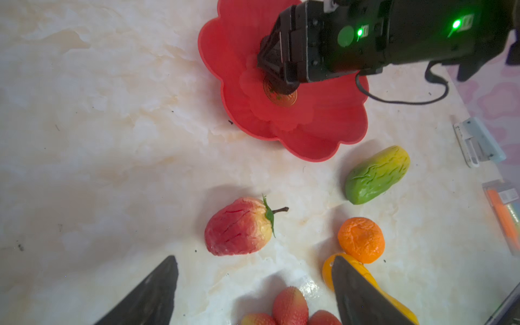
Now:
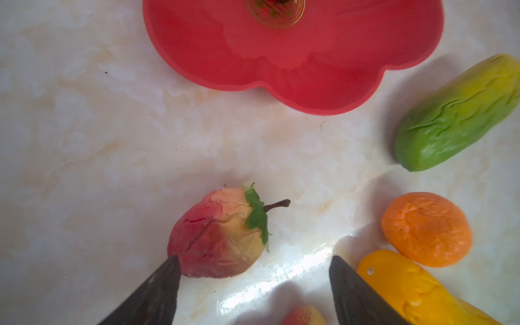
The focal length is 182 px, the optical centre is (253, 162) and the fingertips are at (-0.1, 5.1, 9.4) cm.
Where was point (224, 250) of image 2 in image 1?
[253, 231]
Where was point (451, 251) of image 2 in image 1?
[374, 249]
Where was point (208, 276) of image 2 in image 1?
[237, 250]
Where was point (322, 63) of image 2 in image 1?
[305, 131]
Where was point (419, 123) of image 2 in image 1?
[358, 175]
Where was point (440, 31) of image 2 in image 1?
[366, 127]
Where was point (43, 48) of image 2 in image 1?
[132, 88]
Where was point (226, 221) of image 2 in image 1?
[255, 213]
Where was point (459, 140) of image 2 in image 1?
[377, 188]
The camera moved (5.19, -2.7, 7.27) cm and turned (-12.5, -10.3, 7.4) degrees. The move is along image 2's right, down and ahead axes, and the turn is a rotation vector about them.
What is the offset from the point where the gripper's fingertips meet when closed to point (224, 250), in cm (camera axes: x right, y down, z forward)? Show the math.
Match in image 1: (253, 231)
Lens distortion: small
With the camera's turn undone = (253, 231) rotated by (12.5, 10.3, -7.4) degrees = (291, 187)
Disparity in x = 291 − 224 = 67 px
Pixels from centre = 291 − 253 = 38 px
Depth = (focal length × move right − pixels from centre × move ahead) ÷ disparity = (182 × 5.19 − 38 × 7.27) ÷ 67 = (944.58 − 276.26) ÷ 67 = 668.32 ÷ 67 = 10.0 cm
Right of the camera ≈ -1.6 cm
Down from the camera ≈ 4.5 cm
Offset = (right, down, depth) − fingertips = (-1.6, 4.5, 10.0) − (-0.1, 5.1, 9.4) = (-1.5, -0.6, 0.6) cm
Between the fingers? maybe
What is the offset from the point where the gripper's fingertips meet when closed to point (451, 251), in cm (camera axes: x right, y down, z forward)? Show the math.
Match in image 1: (374, 249)
Lens distortion: small
With the camera's turn undone = (374, 249) rotated by (12.5, 10.3, -7.4) degrees = (425, 194)
Disparity in y = 194 − 251 = -57 px
Pixels from centre = 194 − 162 = 32 px
Depth = (focal length × move down − pixels from centre × move ahead) ÷ disparity = (182 × (-2.7) − 32 × 7.27) ÷ (-57) = (-491.4 − 232.64) ÷ (-57) = -724.04 ÷ (-57) = 12.7 cm
Right of the camera ≈ 13.8 cm
Down from the camera ≈ 5.8 cm
Offset = (right, down, depth) − fingertips = (13.8, 5.8, 12.7) − (-0.1, 5.1, 9.4) = (13.9, 0.7, 3.3) cm
Between the fingers? no
